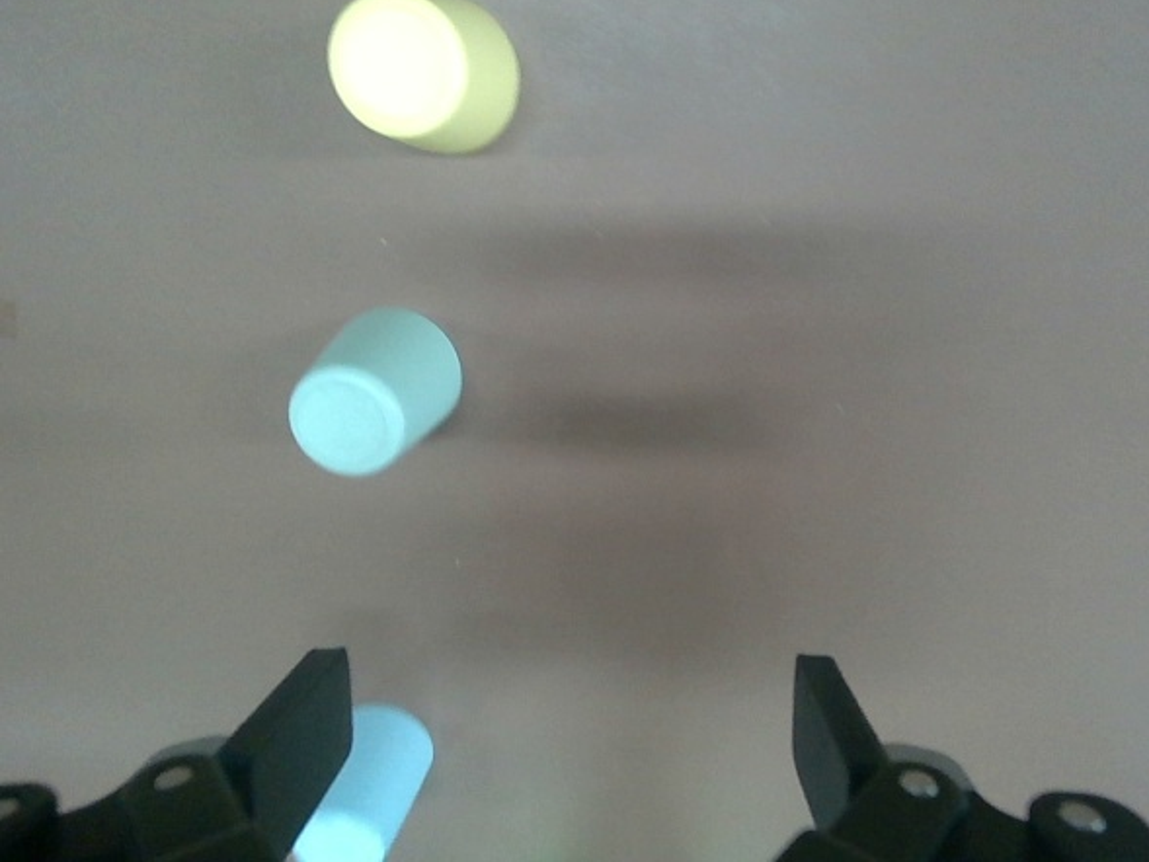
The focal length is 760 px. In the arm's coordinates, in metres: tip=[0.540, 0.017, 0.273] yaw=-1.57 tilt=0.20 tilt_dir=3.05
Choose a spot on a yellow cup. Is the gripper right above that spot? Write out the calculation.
Yellow cup: at (420, 69)
Spot straight below the gripper: (612, 351)
Error right in the picture ~ -0.073 m
Error up in the picture ~ 0.141 m
Picture right, in the arm's axes = (cos(yaw), sin(yaw)) = (cos(-1.57), sin(-1.57)) = (0.001, -1.000)
Picture up, in the arm's axes = (-sin(yaw), cos(yaw)) = (1.000, 0.001)
Move = error right * picture right + error up * picture up = -0.073 * (0.001, -1.000) + 0.141 * (1.000, 0.001) = (0.141, 0.073) m
Goal = tip + move = (0.540, 0.017) + (0.141, 0.073) = (0.681, 0.090) m
Distance to move = sqrt(0.141**2 + 0.073**2) = 0.159 m
Lined up (within 0.02 m)? 0.159 >= 0.02, so no
